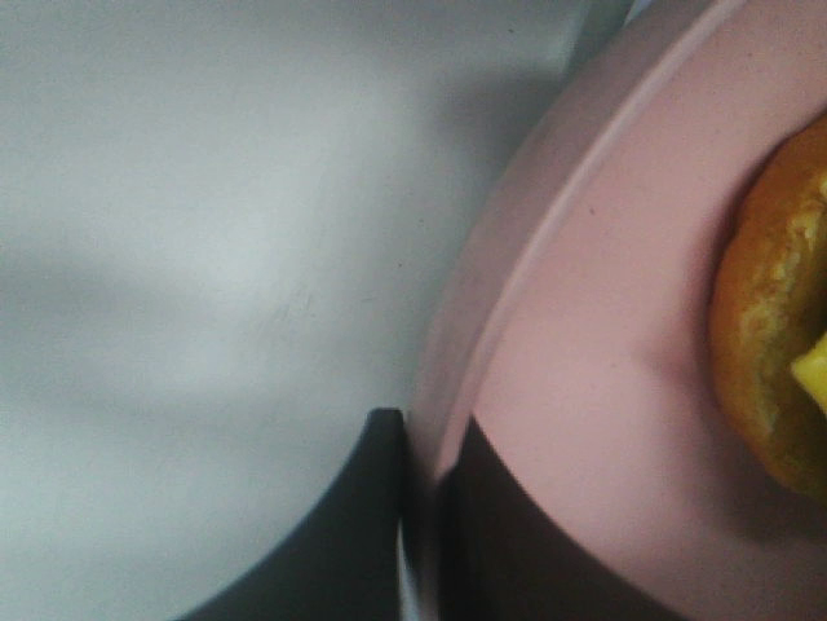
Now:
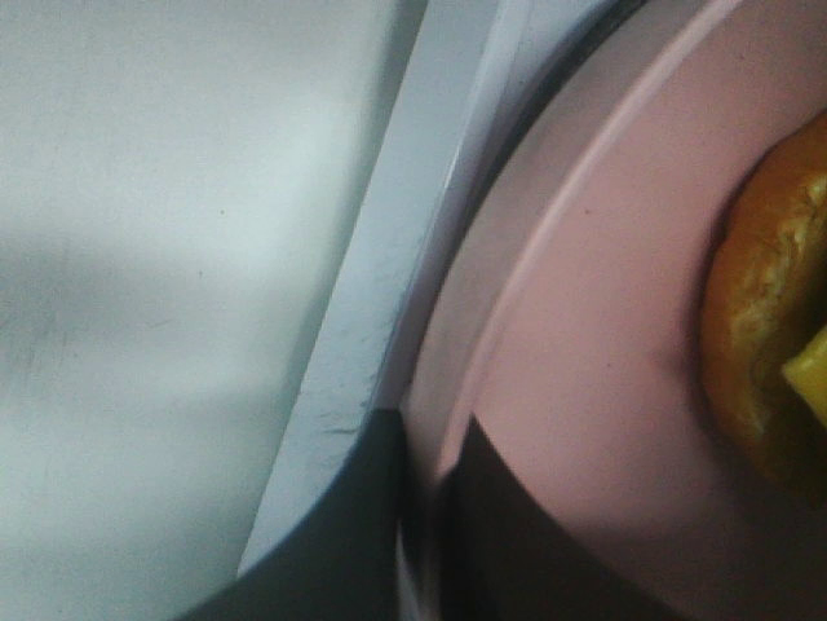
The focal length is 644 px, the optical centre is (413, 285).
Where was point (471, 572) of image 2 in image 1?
on the gripper
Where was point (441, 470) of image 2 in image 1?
on the gripper
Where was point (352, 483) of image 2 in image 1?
on the gripper
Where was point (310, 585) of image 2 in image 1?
on the gripper
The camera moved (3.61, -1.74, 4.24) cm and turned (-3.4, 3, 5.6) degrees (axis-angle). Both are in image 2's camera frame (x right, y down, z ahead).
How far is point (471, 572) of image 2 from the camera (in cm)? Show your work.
Match in image 1: it moves with the camera, so can't triangulate
Estimated depth: about 7.2 cm
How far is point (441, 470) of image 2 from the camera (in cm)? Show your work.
Match in image 1: it moves with the camera, so can't triangulate
Estimated depth: about 9.4 cm
